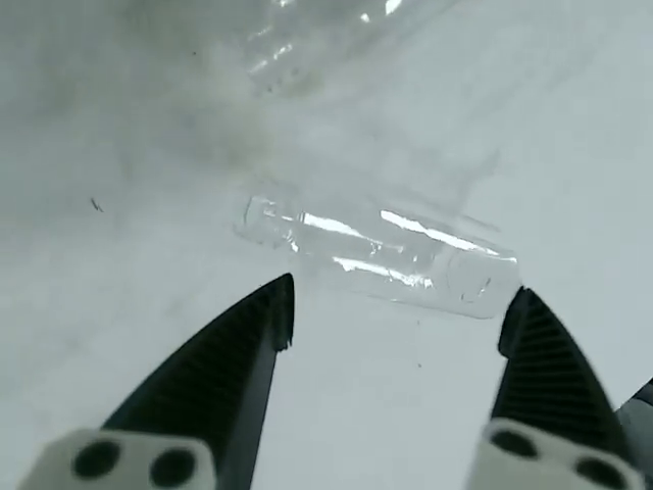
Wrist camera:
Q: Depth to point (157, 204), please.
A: Estimated at 5.9 inches.
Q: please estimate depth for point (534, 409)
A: The camera is 3.4 inches from point (534, 409).
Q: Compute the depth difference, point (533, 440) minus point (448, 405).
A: -7.5 inches, approximately.
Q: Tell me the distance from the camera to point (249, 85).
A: 5.8 inches.
